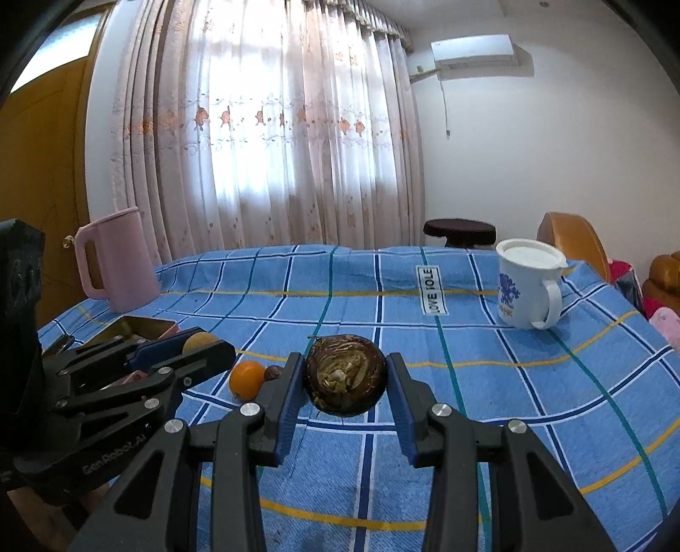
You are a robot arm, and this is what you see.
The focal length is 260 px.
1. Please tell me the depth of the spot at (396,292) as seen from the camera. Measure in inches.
That's 15.1 inches.
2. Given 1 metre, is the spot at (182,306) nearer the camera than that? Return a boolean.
true
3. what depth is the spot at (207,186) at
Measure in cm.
The spot at (207,186) sits about 101.6 centimetres away.
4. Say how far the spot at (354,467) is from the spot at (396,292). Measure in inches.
approx 10.7 inches
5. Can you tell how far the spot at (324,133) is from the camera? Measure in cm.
That's 139.7 centimetres.
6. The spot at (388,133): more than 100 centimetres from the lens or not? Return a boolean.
true
